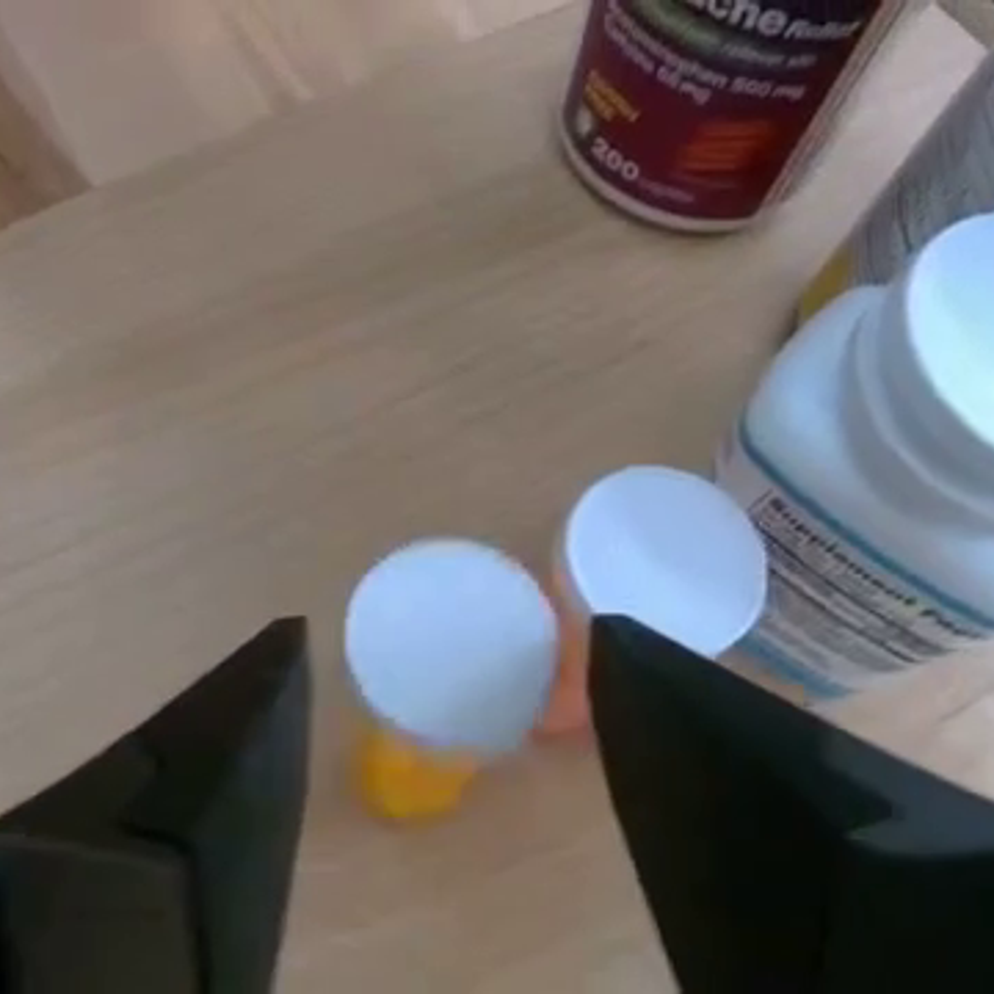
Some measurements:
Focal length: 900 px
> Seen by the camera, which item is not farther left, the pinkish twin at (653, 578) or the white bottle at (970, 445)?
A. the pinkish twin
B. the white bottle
B
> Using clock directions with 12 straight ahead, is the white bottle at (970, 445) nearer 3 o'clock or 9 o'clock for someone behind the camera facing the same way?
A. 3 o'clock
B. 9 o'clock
A
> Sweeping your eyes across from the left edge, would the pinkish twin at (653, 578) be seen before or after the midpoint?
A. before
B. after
B
